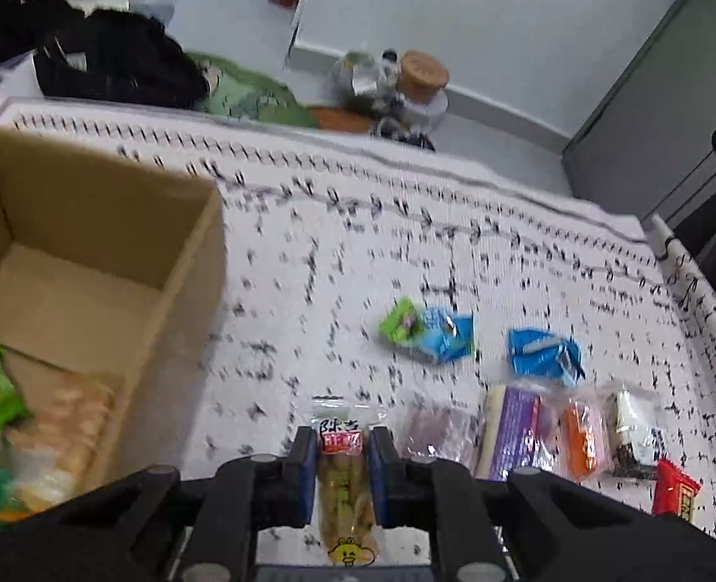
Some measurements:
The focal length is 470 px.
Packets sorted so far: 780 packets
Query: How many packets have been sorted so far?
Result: 780 packets
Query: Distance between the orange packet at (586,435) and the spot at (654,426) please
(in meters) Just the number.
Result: 0.063
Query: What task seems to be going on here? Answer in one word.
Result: Packing
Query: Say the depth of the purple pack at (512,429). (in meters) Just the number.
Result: 0.263
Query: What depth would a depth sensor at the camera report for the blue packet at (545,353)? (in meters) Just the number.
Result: 0.299
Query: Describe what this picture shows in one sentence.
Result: A black gripper is at a small packet with a yellow cartoon character on it, above a white patterned cloth with other colourful packets and a cardboard box.
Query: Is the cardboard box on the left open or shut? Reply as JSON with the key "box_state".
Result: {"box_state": "open"}
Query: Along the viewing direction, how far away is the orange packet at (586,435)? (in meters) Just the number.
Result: 0.278
